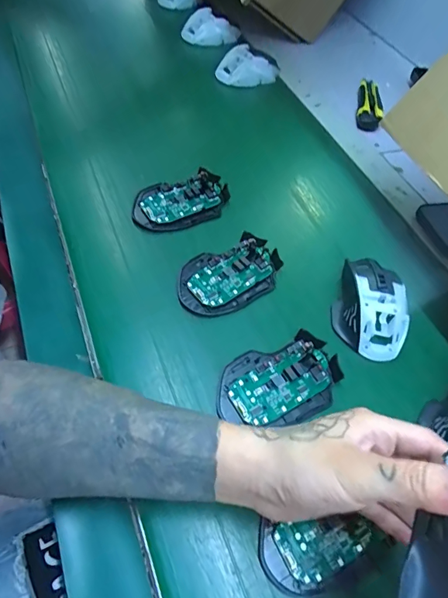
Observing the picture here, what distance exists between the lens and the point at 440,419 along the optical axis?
0.343 metres

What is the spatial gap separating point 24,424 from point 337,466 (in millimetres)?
188

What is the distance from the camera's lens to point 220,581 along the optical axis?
0.902 ft

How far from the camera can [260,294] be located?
0.417 m

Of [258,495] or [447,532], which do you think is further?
[258,495]

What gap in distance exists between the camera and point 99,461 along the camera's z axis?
250mm

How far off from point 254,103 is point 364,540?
706 millimetres

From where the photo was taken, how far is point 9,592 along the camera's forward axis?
0.365 meters

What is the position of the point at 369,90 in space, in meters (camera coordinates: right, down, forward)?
(0.243, -0.348, 0.669)

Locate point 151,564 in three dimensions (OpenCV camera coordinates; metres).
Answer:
(-0.051, 0.187, 0.282)

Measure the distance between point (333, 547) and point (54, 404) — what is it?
0.218m

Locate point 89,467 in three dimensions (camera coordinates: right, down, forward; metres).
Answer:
(-0.084, 0.105, 0.250)

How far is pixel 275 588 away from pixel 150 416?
0.488 feet

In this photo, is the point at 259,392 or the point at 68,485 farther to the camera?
the point at 259,392

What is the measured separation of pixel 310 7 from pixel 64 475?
2.718 ft

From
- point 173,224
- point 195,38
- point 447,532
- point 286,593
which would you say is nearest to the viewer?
point 447,532

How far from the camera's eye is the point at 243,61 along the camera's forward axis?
0.642m

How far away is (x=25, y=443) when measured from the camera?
248 mm

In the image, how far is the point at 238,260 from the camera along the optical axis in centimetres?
42.4

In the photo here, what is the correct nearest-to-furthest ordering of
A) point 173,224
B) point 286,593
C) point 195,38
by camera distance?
1. point 286,593
2. point 173,224
3. point 195,38

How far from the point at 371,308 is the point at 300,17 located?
618mm

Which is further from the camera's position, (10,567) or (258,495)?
(10,567)

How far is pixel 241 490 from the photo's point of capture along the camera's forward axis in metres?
0.242
